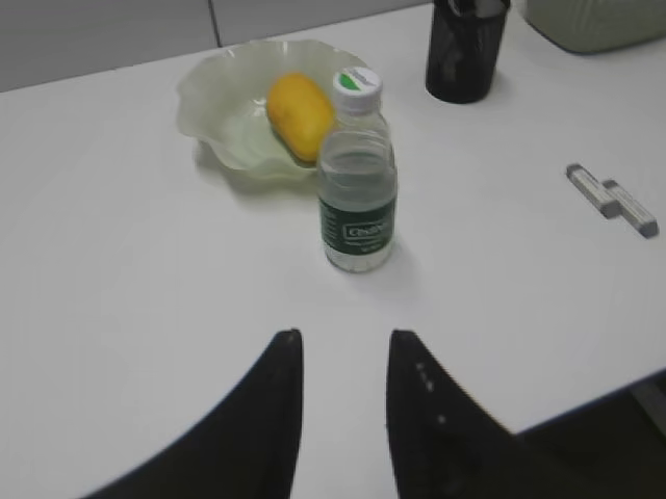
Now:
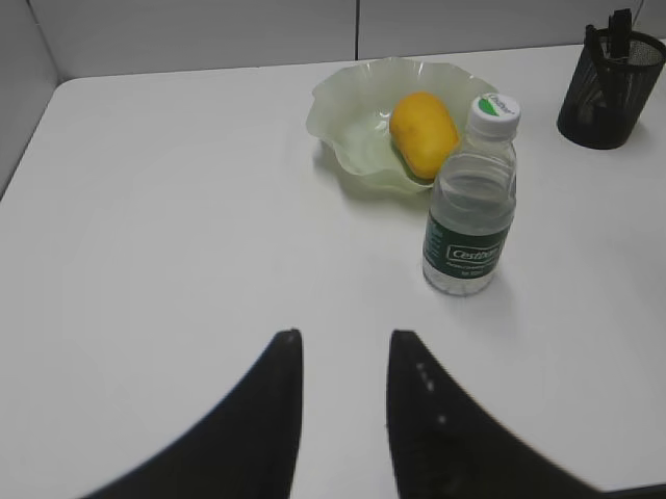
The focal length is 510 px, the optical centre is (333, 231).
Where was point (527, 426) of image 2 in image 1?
hidden
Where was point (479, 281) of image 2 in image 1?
[380, 253]
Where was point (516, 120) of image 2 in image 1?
[379, 91]
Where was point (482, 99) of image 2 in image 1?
[342, 74]
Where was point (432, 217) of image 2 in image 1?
[322, 200]
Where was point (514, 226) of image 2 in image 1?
[400, 194]
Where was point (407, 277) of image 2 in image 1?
[311, 263]
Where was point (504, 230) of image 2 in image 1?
[392, 200]
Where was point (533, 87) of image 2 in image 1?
[397, 52]
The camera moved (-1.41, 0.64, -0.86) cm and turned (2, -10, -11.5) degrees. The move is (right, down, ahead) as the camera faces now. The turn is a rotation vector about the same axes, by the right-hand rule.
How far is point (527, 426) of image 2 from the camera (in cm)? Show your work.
Same point in image 1: hidden, so can't triangulate
Estimated depth: about 35.4 cm
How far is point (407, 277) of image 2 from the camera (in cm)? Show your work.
Same point in image 1: (311, 263)
Lens distortion: small
Without the rotation = (311, 263) rotated by (-2, 10, 11.5) degrees = (392, 285)
Shift in x = 392 - 407 = -15 px
Pixels from centre = 392 - 333 = 59 px
Depth = (focal length * move right - pixels from centre * move ahead) / shift = (510 * (-1.41) - 59 * (-0.86)) / (-15) = (-719.1 - (-50.74)) / (-15) = -668.36 / (-15) = 44.6 cm
